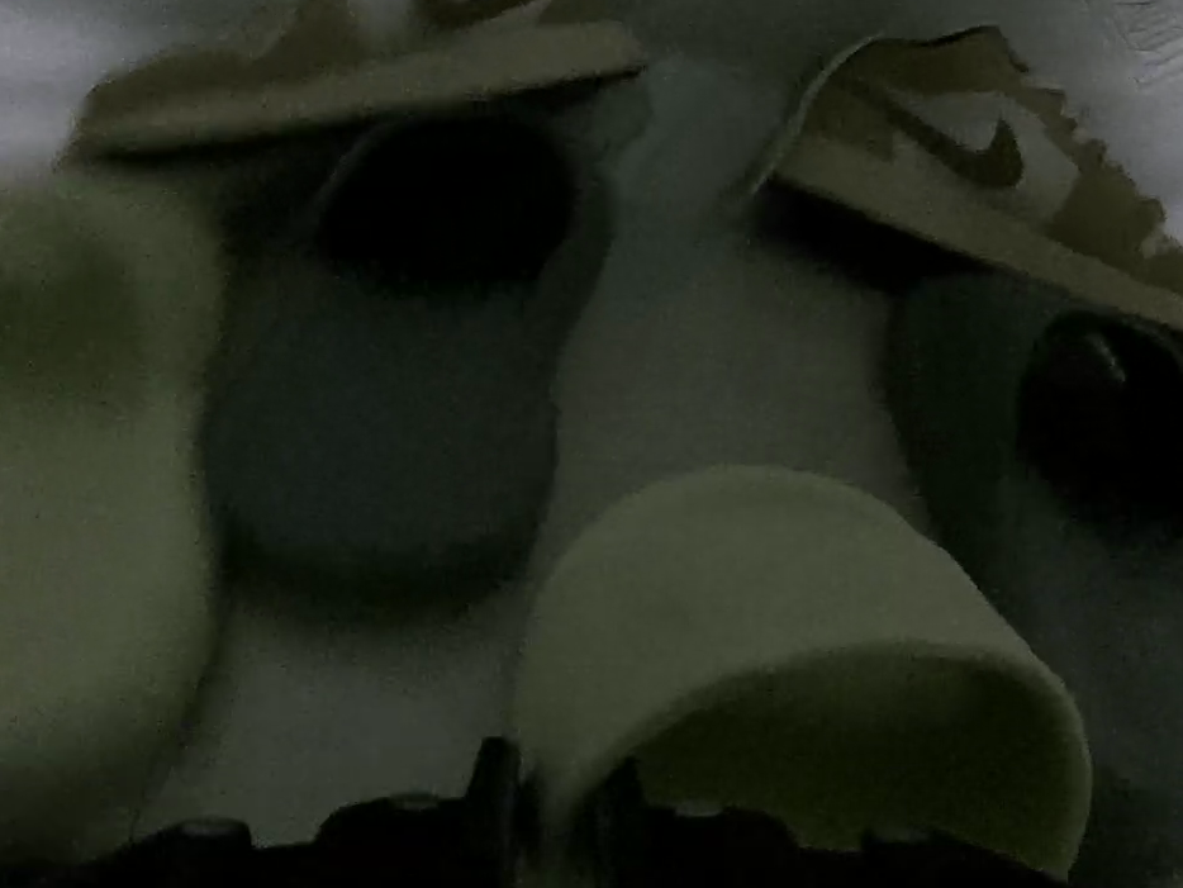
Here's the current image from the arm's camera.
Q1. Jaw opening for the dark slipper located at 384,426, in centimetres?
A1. about 9.1 centimetres

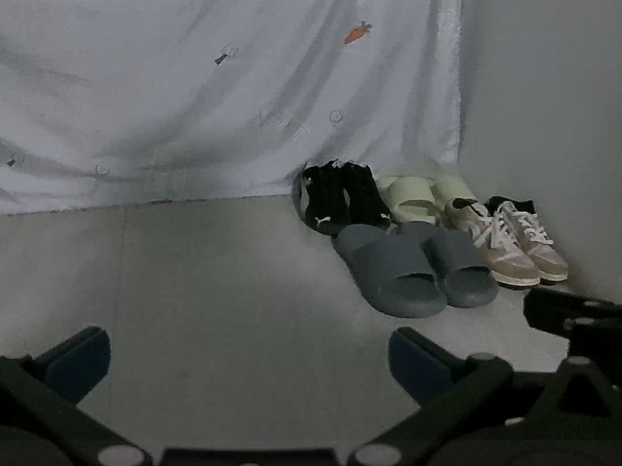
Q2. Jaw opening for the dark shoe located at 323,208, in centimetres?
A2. about 9.3 centimetres

